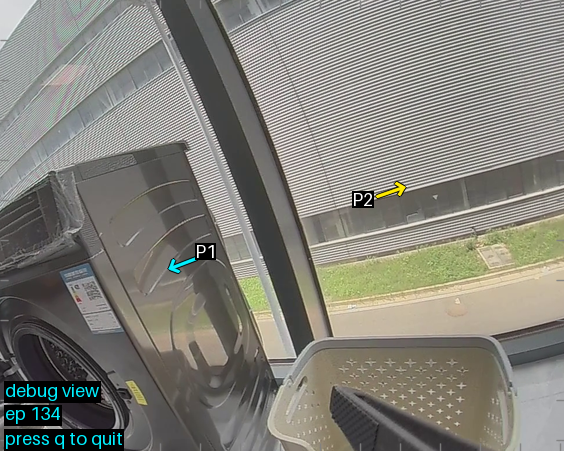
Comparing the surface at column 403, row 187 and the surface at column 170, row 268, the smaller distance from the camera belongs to the surface at column 170, row 268.
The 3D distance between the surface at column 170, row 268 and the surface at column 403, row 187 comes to 55.8 cm.
